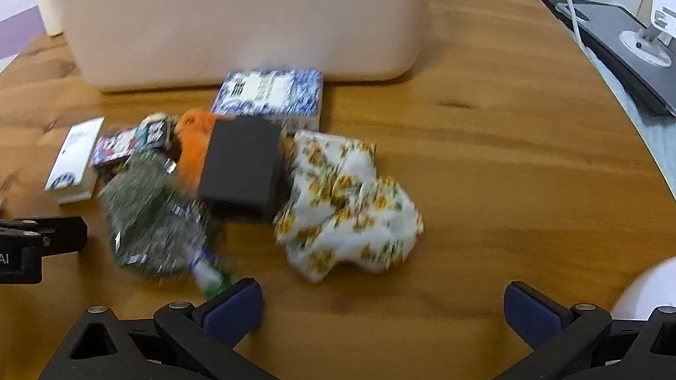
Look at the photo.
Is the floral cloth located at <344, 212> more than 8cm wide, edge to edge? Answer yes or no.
no

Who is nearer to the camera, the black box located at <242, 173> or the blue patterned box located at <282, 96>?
black box

